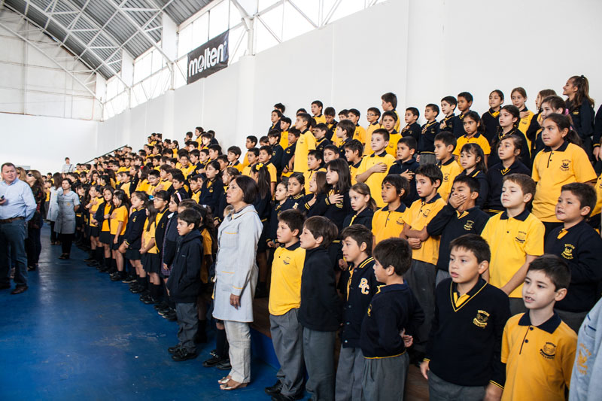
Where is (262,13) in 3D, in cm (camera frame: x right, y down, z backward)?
(-100, -484, -1080)

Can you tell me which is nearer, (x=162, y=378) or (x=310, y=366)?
(x=310, y=366)

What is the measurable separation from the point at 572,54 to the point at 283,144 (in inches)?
183

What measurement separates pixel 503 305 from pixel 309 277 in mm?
1310

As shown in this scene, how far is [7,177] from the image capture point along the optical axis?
19.5 feet

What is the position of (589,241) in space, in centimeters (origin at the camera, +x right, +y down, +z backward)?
(173, 24, -250)

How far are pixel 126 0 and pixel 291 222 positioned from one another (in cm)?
1572

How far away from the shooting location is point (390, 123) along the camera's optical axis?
587 cm

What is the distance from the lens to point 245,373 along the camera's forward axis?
348cm

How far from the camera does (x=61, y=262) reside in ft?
26.8

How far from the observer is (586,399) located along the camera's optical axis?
1.26 m

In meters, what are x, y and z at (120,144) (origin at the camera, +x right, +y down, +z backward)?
(-9.11, -2.81, -21.14)

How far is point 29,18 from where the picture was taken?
22062 millimetres

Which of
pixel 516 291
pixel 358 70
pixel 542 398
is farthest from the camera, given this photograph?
pixel 358 70

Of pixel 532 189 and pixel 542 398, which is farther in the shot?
pixel 532 189

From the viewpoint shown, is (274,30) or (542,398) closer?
(542,398)

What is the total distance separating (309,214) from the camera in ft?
14.0

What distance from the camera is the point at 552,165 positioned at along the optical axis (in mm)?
3523

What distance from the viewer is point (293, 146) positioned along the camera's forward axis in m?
6.83

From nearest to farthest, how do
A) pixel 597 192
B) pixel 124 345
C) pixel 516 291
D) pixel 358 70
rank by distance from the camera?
pixel 516 291, pixel 597 192, pixel 124 345, pixel 358 70

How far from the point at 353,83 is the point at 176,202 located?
4.23 meters

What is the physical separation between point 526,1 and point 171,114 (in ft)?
43.4

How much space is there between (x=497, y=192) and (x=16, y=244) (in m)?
6.26
